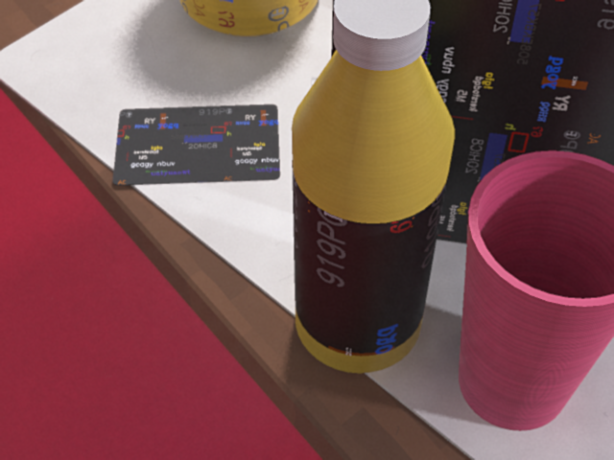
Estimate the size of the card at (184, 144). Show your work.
Real span ≈ 8.5 cm
Endpoints: (116, 147), (278, 141)
Apparent span = √((278 - 116)² + (147 - 141)²) = 162 px
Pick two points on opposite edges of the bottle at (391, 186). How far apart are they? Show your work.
Real span ≈ 5.5 cm
Endpoints: (293, 186), (445, 186)
Apparent span = 445 - 293 = 152 px
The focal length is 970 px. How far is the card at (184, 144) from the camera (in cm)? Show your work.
Distance from the camera = focal length · real span / apparent span = 970 · 8.5 / 162 = 50.9 cm
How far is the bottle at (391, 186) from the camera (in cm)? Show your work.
Distance from the camera = focal length · real span / apparent span = 970 · 5.5 / 152 = 35.1 cm
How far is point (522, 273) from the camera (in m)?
0.403
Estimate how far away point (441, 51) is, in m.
0.378
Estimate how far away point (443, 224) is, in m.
0.462
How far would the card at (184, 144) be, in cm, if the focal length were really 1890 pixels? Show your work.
Distance from the camera = focal length · real span / apparent span = 1890 · 8.5 / 162 = 99.2 cm
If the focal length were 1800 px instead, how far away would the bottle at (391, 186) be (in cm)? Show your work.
Distance from the camera = focal length · real span / apparent span = 1800 · 5.5 / 152 = 65.1 cm
